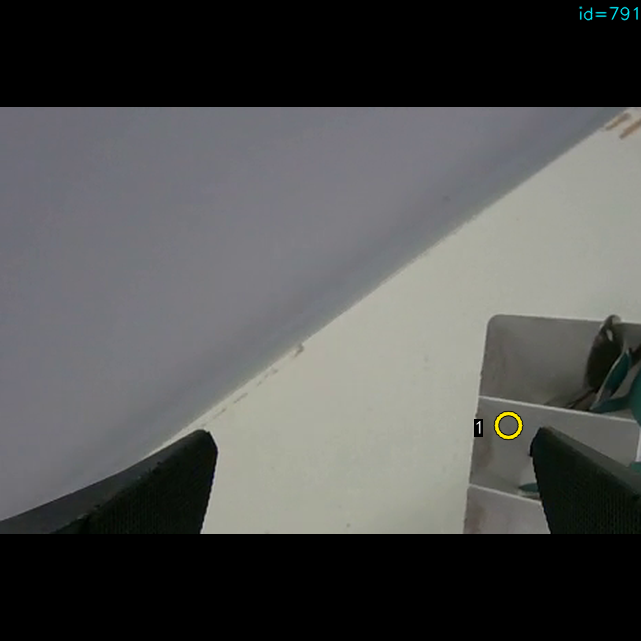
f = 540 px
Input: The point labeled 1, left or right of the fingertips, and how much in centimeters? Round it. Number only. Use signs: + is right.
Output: 8
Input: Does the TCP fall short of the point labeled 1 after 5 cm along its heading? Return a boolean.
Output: true
